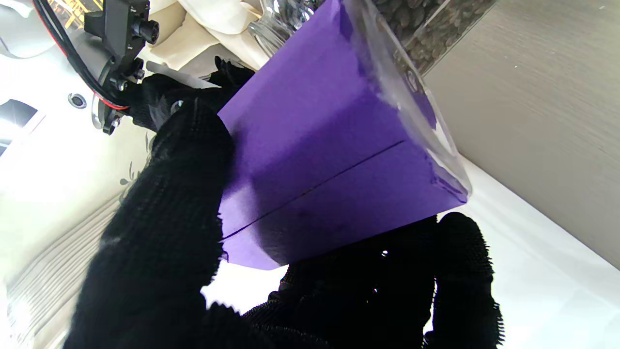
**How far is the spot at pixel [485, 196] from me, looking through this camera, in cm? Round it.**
40 cm

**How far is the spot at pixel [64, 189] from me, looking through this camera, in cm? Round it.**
76 cm

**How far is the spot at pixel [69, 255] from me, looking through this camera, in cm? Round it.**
65 cm

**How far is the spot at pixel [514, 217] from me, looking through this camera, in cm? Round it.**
38 cm

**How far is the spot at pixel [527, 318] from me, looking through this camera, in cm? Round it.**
35 cm

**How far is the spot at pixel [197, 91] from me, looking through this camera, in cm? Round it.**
20 cm

